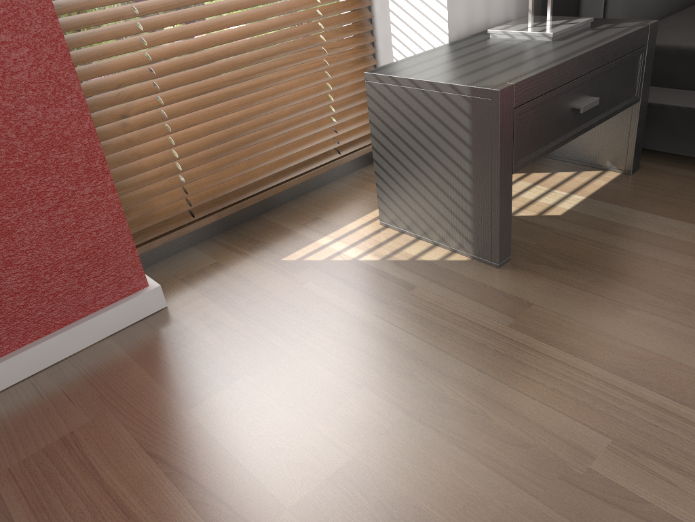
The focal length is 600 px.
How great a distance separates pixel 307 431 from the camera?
3.45 ft

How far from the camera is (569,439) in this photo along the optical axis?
0.97m

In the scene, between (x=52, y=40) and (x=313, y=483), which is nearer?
(x=313, y=483)

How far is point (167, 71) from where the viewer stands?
1.48 metres

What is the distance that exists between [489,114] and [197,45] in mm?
757

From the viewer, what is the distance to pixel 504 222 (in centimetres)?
138

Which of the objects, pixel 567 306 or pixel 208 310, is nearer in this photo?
pixel 567 306

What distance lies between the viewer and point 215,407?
1.13 metres

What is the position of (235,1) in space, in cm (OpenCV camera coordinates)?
(-29, -67, 156)

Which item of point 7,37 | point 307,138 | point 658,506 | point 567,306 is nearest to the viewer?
point 658,506

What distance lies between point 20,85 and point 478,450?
1046mm

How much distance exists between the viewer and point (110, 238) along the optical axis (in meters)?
1.33

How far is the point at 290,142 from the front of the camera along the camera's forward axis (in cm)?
179

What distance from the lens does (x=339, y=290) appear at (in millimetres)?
1428

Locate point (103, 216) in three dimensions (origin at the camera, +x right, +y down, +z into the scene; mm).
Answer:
(-528, -96, 1304)

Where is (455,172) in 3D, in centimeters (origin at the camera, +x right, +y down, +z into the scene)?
(25, -20, 140)

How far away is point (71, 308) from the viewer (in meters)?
1.32

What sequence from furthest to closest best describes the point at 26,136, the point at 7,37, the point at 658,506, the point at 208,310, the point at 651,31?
the point at 651,31 > the point at 208,310 > the point at 26,136 > the point at 7,37 > the point at 658,506

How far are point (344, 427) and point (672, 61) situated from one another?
152 cm

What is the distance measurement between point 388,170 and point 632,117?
0.73 metres

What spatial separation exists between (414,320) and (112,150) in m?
0.82

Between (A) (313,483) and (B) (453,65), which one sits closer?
(A) (313,483)

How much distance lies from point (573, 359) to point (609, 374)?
0.23 ft
